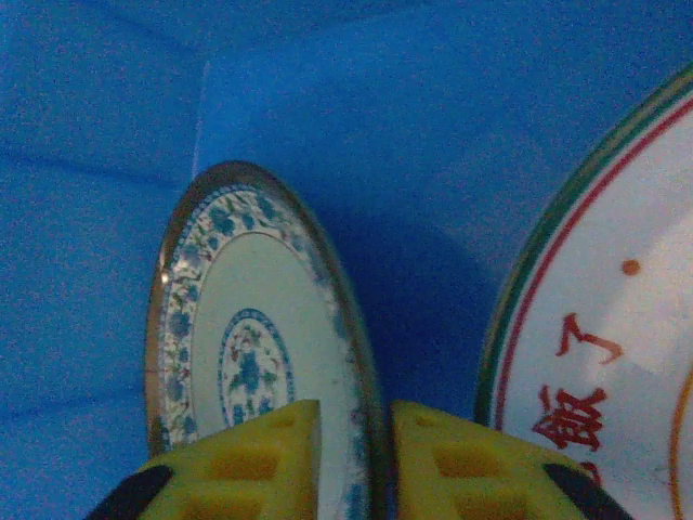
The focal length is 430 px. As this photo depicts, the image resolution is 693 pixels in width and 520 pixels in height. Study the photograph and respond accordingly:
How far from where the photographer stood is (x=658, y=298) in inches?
3.02

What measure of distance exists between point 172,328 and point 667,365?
167 mm

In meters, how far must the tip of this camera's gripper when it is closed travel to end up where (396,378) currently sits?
0.04

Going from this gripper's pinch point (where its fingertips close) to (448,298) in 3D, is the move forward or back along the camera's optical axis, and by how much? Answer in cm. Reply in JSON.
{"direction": "forward", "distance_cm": 2.5}

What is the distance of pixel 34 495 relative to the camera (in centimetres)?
16.4

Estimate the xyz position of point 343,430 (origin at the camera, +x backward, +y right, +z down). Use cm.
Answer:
(-11.5, -0.1, 4.5)

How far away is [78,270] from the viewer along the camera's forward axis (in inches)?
6.52

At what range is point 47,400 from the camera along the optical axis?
164mm

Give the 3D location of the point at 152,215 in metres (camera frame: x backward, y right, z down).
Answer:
(-0.183, -0.085, -0.021)

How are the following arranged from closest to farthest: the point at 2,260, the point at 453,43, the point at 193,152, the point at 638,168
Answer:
1. the point at 638,168
2. the point at 453,43
3. the point at 2,260
4. the point at 193,152

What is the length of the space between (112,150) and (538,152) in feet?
0.51

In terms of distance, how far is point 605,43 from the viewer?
0.10 metres

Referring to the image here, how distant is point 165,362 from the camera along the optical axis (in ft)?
0.59

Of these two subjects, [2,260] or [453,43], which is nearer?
[453,43]

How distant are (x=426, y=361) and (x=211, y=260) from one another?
0.09 metres

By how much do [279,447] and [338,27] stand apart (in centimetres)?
13.1

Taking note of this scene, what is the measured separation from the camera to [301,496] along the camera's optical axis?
0.07m

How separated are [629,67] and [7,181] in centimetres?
18.8

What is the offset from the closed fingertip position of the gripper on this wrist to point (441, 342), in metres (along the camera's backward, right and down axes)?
(-0.026, 0.025, -0.013)

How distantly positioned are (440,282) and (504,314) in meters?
0.03

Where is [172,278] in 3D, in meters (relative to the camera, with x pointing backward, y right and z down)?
(-0.172, -0.071, 0.006)

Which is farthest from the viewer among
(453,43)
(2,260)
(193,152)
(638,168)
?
(193,152)

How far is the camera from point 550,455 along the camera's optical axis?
65 mm

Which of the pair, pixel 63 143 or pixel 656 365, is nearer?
pixel 656 365

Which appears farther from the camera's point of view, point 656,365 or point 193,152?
point 193,152

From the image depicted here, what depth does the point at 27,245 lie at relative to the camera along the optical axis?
15.2 cm

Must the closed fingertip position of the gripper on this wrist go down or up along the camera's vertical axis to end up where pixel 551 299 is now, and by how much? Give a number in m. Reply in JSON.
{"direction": "up", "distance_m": 0.027}
